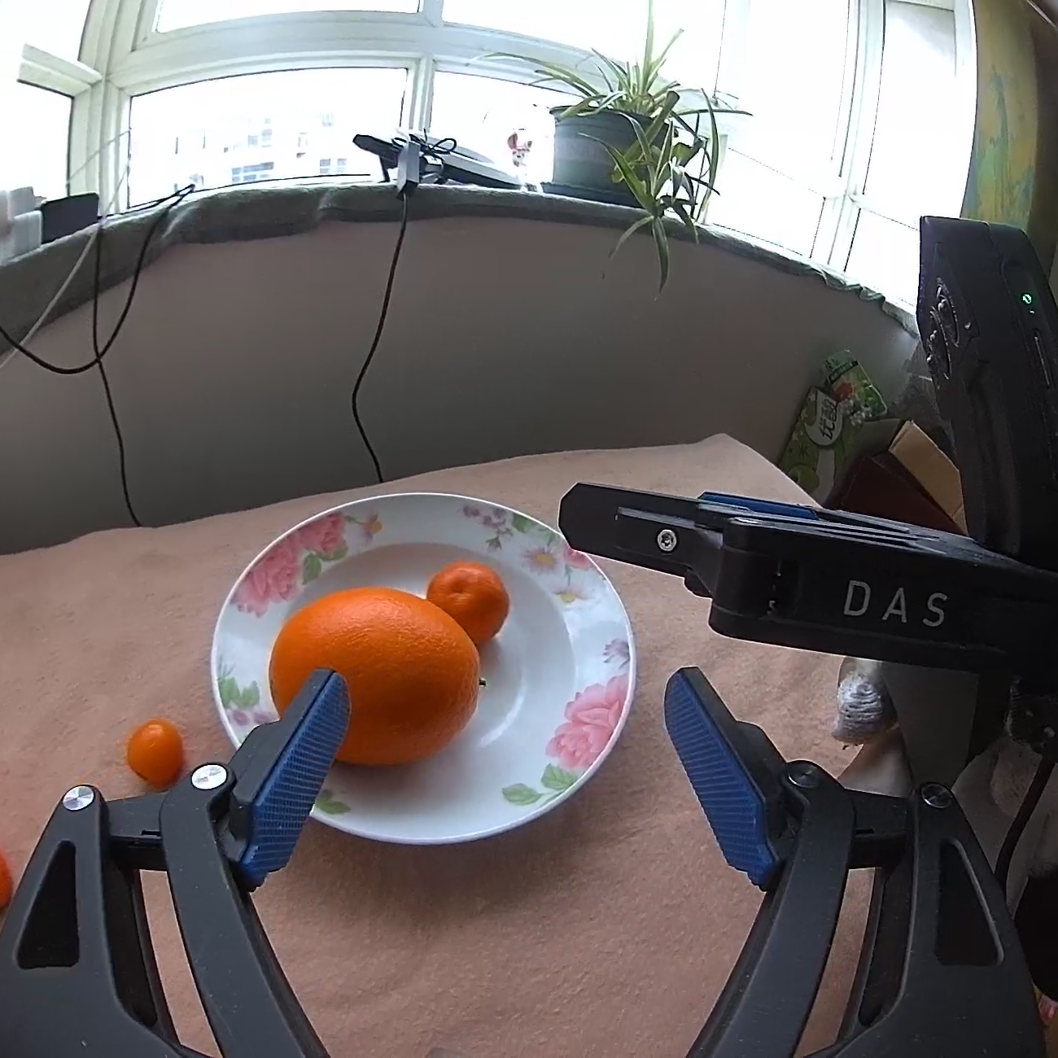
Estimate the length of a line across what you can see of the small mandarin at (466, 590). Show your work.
Real span ≈ 3.7 cm
Edge pixels: (442, 569), (504, 624)
Span in the image = √((504 - 442)² + (624 - 569)²) = 83 px
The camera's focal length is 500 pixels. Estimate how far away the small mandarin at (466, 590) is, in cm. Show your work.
Depth = focal length × real span / span in the image = 500 × 3.7 / 83 = 22.3 cm
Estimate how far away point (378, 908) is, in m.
0.138
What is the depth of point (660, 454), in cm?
40.8
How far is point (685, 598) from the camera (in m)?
0.278
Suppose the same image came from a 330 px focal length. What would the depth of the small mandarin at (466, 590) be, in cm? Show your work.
Depth = focal length × real span / span in the image = 330 × 3.7 / 83 = 14.7 cm
